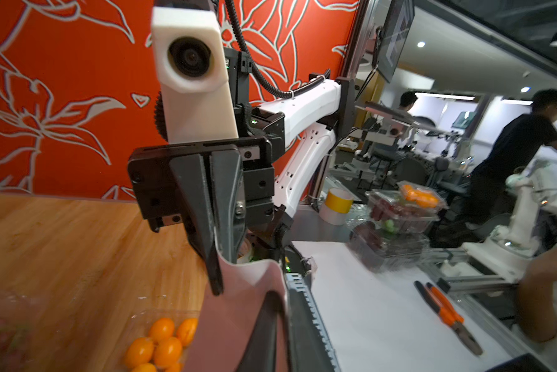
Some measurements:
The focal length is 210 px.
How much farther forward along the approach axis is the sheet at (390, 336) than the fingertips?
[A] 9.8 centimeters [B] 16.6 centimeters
B
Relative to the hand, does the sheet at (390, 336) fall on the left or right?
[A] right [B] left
A
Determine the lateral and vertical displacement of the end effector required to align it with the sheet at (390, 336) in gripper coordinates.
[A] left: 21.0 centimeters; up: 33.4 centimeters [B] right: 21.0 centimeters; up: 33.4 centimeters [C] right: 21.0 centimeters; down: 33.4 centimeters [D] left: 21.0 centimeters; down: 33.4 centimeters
C
